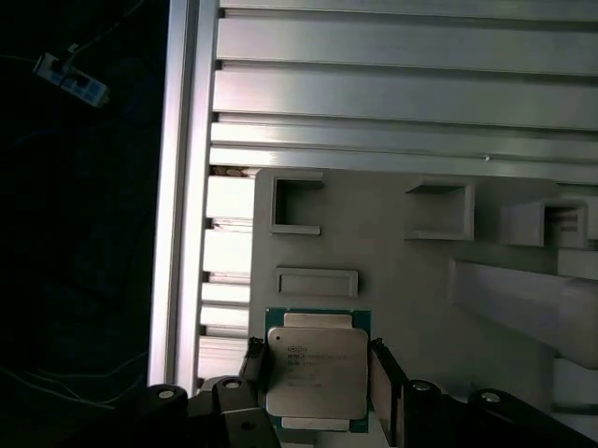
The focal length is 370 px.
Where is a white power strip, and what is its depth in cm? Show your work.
Location: (79, 84)
Edges: (38, 61), (107, 100)
Size in the image = √((107 - 38)² + (100 - 61)²) = 79 px
True size ≈ 24.6 cm
Distance = focal length × true size / size in the image = 370 × 24.6 / 79 = 115.2 cm
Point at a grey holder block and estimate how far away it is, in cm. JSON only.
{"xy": [553, 221], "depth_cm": 24.1}
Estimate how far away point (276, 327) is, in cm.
15.5
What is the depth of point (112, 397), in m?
1.136
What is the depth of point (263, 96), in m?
0.275
